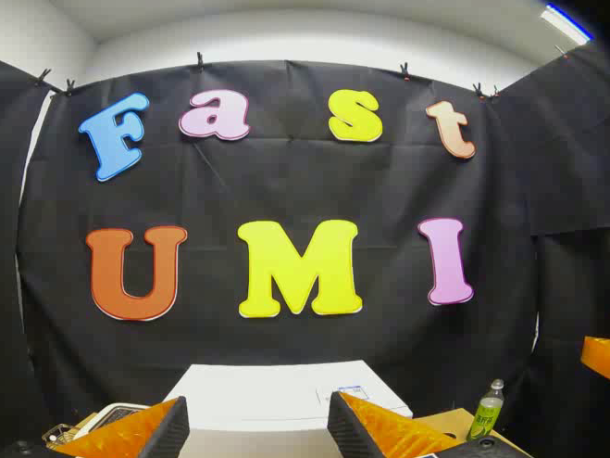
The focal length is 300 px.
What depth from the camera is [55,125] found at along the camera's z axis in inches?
27.42

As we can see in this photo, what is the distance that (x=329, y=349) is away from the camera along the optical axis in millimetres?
752

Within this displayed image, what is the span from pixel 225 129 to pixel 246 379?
0.769 metres

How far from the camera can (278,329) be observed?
74.3 cm

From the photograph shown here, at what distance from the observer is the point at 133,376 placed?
60.7 cm

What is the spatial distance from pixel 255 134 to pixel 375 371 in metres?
0.868

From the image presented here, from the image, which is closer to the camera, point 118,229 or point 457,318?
point 118,229

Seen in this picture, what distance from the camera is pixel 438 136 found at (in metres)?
0.939

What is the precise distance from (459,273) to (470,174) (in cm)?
38.0

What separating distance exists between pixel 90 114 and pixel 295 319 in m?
1.024

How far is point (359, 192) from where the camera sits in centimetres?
87.1

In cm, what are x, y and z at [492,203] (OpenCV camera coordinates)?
(64.3, -12.4, 86.4)

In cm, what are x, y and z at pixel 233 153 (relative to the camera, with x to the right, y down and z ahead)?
(-20.0, -25.6, 82.7)

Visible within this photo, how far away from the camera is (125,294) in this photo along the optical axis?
0.662 meters

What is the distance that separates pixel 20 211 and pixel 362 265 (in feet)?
3.442

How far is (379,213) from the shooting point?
0.863m

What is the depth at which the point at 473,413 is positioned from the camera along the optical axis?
2.301ft

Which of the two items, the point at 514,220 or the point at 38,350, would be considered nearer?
the point at 38,350

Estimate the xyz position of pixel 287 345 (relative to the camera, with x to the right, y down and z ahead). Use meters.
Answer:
(-0.041, 0.353, 0.736)

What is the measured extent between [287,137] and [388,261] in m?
0.512

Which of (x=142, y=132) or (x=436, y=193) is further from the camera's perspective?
(x=436, y=193)
